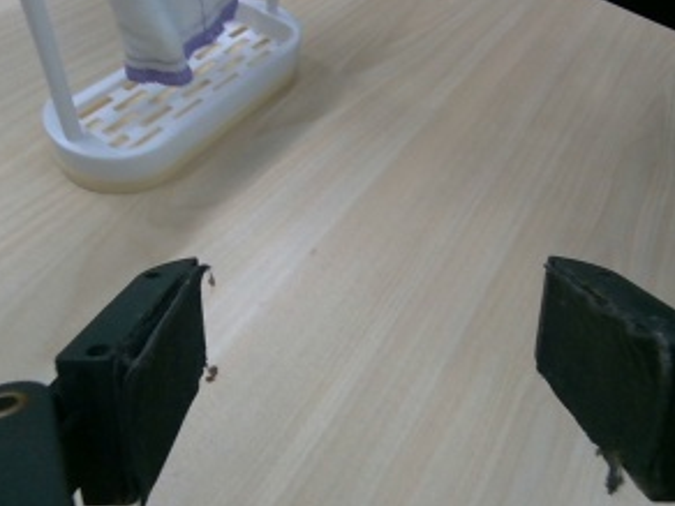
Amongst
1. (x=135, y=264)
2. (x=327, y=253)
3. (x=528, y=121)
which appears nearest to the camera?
(x=135, y=264)

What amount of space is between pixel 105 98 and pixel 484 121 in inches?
8.93

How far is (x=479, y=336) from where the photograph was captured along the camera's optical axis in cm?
22.9

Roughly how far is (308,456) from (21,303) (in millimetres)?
132

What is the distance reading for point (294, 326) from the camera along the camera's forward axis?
218mm

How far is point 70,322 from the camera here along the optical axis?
0.663 ft

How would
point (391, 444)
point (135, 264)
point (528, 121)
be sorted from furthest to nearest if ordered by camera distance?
1. point (528, 121)
2. point (135, 264)
3. point (391, 444)

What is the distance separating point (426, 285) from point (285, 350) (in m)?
0.076

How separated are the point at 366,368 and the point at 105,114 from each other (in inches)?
7.24

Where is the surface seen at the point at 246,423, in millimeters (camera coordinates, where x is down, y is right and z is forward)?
(65, -35, 191)

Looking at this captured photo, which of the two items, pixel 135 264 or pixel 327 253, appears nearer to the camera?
pixel 135 264

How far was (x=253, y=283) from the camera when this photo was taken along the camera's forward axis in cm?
22.7

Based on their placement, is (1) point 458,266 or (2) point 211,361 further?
(1) point 458,266

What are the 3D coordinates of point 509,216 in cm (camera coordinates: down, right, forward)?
(-2.0, 9.5, 27.8)

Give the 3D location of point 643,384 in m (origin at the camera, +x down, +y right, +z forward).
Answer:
(0.018, 0.042, 0.069)

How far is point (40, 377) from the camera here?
18.7 centimetres

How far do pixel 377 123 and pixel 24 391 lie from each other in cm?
26.9

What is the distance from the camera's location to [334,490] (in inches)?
7.15

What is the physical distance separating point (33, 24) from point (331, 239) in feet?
0.487

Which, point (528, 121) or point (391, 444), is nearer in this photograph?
point (391, 444)

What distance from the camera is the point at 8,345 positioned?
0.192 metres

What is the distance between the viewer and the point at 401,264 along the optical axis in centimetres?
24.6

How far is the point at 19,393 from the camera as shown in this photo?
0.212 feet
